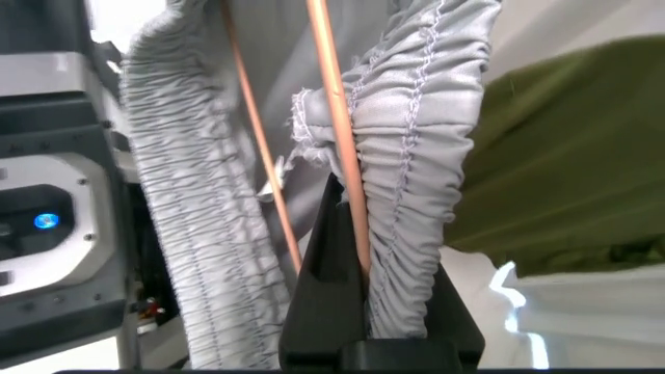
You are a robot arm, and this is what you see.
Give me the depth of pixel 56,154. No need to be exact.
I'd estimate 36 centimeters.
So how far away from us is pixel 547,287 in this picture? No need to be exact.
120 centimeters.
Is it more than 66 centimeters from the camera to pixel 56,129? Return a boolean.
false
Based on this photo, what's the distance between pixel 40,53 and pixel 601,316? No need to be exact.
I'd say 148 centimeters.
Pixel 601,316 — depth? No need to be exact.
Pixel 601,316 sits about 105 centimeters away.
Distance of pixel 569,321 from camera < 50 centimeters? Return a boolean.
false
